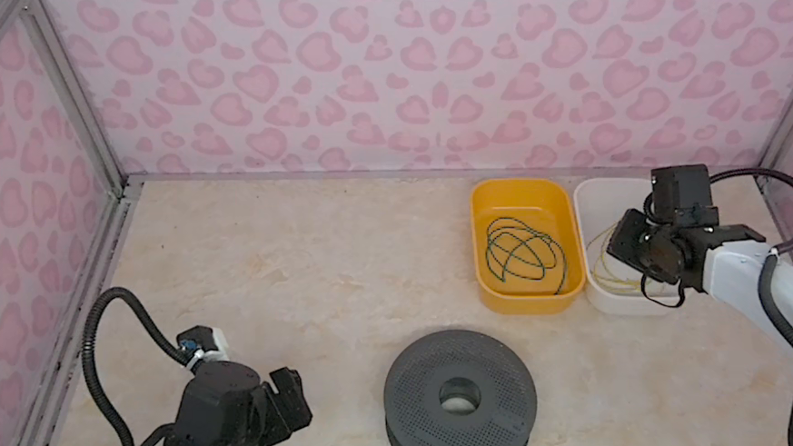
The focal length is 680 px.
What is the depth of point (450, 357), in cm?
92.2
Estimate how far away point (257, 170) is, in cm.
126.2
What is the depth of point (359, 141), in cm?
121.0
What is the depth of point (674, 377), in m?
0.973
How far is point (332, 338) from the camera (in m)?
1.025
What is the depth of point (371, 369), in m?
0.989
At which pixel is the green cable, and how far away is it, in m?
(513, 247), 1.111 m
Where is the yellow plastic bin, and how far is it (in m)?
(529, 236), 1.119 m
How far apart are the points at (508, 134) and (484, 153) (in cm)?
5.5
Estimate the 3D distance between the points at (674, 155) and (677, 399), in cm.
48.6
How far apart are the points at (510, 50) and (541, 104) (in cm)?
12.3
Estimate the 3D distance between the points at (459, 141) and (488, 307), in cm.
32.7
